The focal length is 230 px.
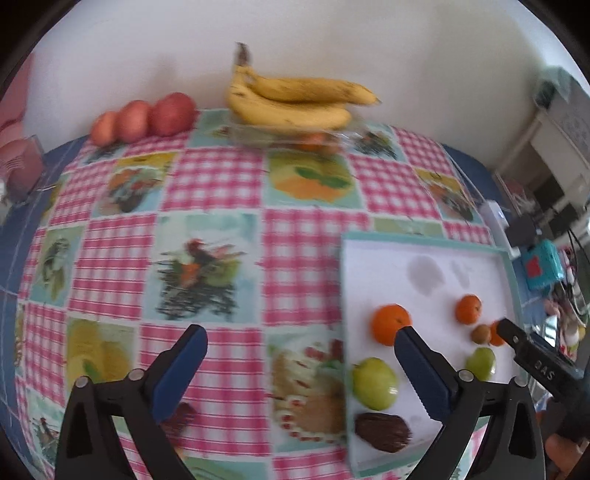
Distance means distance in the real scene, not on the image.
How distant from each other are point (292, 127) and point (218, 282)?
19.7 centimetres

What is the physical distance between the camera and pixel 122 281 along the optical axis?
0.625 feet

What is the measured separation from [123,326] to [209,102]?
39.8 centimetres

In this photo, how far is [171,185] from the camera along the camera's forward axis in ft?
0.804

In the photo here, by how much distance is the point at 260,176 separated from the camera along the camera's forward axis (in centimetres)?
26.6

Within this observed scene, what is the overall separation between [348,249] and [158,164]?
0.932ft

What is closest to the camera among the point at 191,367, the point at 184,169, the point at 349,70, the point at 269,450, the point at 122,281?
the point at 191,367

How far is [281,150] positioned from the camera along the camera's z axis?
297mm

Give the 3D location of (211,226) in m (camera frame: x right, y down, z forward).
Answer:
(-0.094, -0.036, 0.230)

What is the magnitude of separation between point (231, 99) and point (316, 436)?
373mm

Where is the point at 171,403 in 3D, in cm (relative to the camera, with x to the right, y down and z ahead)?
(-4.9, 5.5, 6.4)

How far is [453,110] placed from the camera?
13.08 inches

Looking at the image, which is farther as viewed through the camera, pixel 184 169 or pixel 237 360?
pixel 184 169

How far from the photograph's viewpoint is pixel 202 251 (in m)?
0.219

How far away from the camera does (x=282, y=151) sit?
0.297 meters

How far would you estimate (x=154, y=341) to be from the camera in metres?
0.174

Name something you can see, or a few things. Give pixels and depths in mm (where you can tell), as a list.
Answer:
- tray (387, 259): 240 mm
- dark brown fruit (384, 432): 140 mm
- clear box (22, 174)

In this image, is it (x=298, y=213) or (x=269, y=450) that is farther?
(x=298, y=213)
